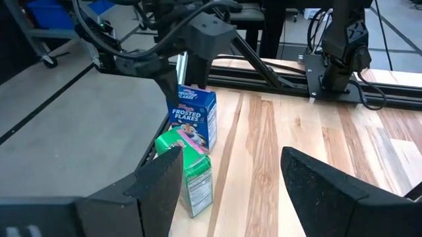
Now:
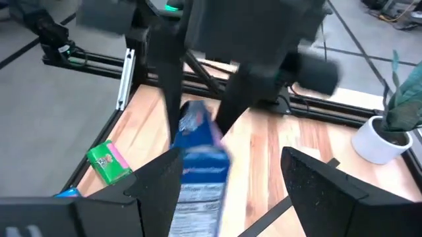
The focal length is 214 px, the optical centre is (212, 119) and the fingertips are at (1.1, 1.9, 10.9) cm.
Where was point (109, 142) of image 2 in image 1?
[178, 128]
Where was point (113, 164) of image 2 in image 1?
[187, 149]
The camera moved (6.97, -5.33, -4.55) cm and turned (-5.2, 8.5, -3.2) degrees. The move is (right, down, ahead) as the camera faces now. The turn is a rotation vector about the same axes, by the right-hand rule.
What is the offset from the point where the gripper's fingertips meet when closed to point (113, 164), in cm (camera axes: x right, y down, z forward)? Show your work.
Same point in image 1: (187, 149)
Lens distortion: small
Without the rotation = (187, 149) rotated by (5.2, -8.5, 3.2) degrees = (153, 128)
Disparity in x = 153 - 113 = 40 px
Pixels from centre = 153 - 212 = -59 px
Depth = (focal length * move right - pixels from centre * move ahead) / disparity = (214 * 6.97 - (-59) * (-4.55)) / 40 = (1491.58 - 268.45) / 40 = 1223.13 / 40 = 30.6 cm
Right of the camera = (x - centre x) * depth / focal length = (113 - 212) * 30.6 / 214 = -14.2 cm
Down from the camera = (y - centre y) * depth / focal length = (164 - 119) * 30.6 / 214 = 6.4 cm
From the fingertips = (right, down, depth) - fingertips = (-14.2, 6.4, 30.6) - (1.1, 1.9, 10.9) = (-15.3, 4.5, 19.7) cm
Between the fingers? no
